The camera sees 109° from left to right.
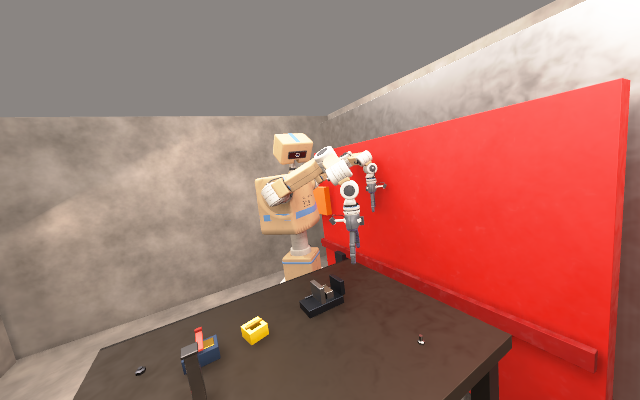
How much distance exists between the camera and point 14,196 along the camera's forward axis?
1909 mm

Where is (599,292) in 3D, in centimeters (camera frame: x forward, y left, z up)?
(70.2, -84.6, -28.0)

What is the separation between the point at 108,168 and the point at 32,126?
0.573 m

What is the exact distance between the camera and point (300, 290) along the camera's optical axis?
956 millimetres

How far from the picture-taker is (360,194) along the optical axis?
63.71 inches

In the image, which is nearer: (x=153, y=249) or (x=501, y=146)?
(x=501, y=146)

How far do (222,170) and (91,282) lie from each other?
158.9 centimetres

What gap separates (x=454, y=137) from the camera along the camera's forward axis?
993 mm

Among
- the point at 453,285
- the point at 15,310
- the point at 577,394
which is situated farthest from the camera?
the point at 15,310

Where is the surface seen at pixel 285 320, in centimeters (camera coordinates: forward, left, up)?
(77.5, 11.5, -40.3)

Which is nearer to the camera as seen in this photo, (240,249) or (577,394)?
(577,394)

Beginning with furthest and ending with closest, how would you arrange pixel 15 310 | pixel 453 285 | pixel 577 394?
1. pixel 15 310
2. pixel 453 285
3. pixel 577 394

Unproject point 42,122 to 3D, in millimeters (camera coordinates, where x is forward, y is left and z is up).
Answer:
(1960, 2347, 655)

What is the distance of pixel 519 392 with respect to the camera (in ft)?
3.108

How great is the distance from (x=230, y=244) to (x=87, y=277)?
1.267 metres

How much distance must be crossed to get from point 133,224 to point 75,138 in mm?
887

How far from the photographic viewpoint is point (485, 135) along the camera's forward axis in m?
0.891

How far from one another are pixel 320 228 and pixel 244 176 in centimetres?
127.9

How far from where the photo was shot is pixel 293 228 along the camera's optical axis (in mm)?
1152

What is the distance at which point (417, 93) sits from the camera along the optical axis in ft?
4.206

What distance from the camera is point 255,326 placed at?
2.424 ft

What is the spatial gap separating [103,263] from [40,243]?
1.529 feet
